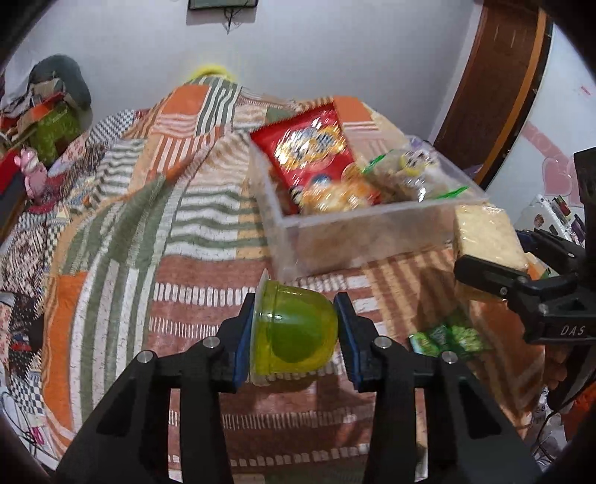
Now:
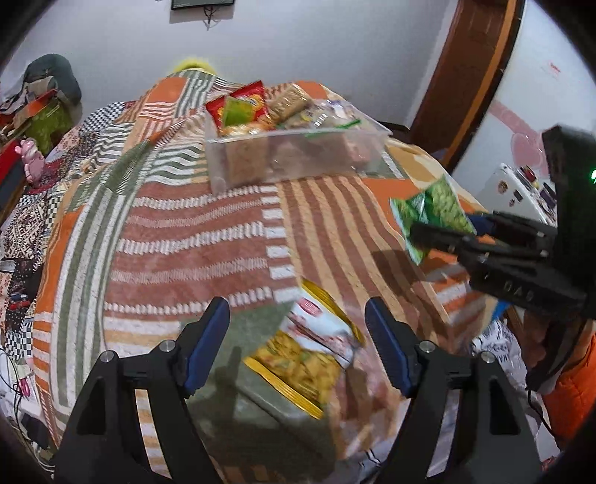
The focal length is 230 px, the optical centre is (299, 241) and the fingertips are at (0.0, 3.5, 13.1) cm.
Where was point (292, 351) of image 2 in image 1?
out of view
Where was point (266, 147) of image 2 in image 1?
[365, 226]
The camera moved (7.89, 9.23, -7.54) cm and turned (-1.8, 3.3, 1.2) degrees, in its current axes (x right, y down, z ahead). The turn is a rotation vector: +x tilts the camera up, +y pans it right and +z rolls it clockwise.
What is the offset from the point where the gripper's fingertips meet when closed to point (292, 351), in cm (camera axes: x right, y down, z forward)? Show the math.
In image 1: out of view, so can't triangulate
Depth by eye: about 14.2 cm
Right of the camera: about -0.5 cm
Down from the camera: about 7.4 cm
From the fingertips = (right, down, depth) - fingertips = (-0.5, 7.4, 14.2) - (0.0, 3.5, 13.1) = (-0.5, 3.9, 1.1) cm
Would closing now pinch that exact spot? no
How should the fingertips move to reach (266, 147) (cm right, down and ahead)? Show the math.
In image 1: (365, 226)
Lens distortion: small
Without the rotation = (365, 226) rotated by (1.8, -3.3, -1.2) degrees = (351, 218)
Disparity in x = 351 - 266 = 85 px
Pixels from centre = 351 - 299 = 52 px
Depth = (focal length * move right - pixels from centre * move ahead) / disparity = (230 * 7.89 - 52 * (-7.54)) / 85 = (1814.7 - (-392.08)) / 85 = 2206.78 / 85 = 26.0 cm
Right of the camera: about -3.9 cm
Down from the camera: about -11.3 cm
From the fingertips = (right, down, depth) - fingertips = (-3.9, -11.3, 26.0) - (0.0, 3.5, 13.1) = (-3.9, -14.8, 12.9) cm
Would closing now pinch that exact spot? no
